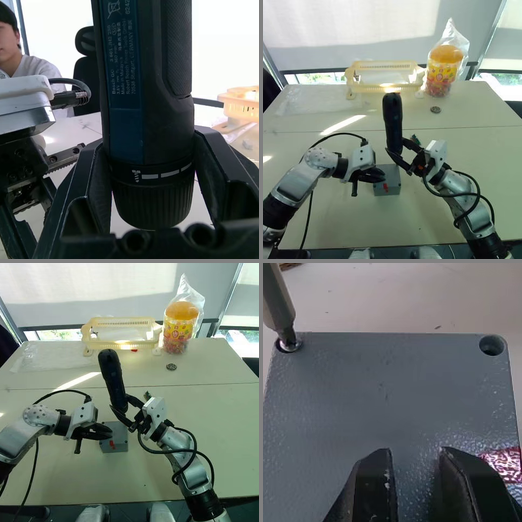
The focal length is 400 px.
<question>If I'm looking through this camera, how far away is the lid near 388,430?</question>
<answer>10.7 cm</answer>
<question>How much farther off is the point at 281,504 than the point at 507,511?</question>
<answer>2.6 cm</answer>
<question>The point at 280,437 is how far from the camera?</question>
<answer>10.4 cm</answer>
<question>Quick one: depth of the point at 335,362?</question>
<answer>11.9 cm</answer>
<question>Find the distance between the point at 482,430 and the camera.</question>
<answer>10.8 cm</answer>
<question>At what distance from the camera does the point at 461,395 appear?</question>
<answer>11.5 cm</answer>
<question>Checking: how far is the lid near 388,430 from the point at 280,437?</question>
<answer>2.8 cm</answer>
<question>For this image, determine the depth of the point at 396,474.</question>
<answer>10.0 cm</answer>
